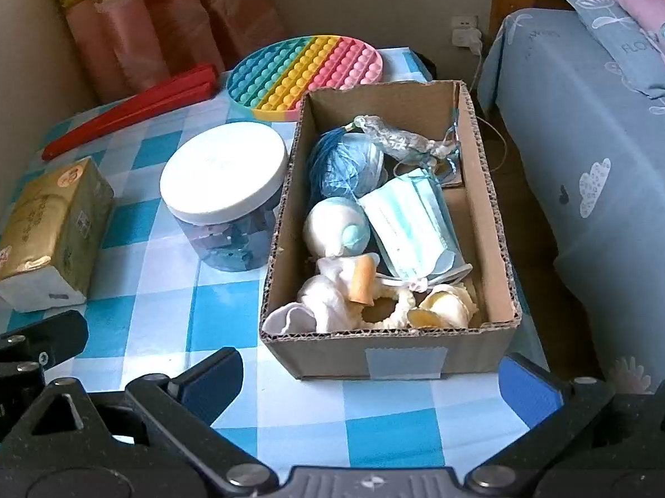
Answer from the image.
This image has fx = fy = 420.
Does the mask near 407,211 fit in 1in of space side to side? Nope.
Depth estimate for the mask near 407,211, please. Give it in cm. About 28.5cm.
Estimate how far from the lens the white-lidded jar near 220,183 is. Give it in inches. About 10.8in.
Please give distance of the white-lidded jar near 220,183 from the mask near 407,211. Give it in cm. About 13.2cm.
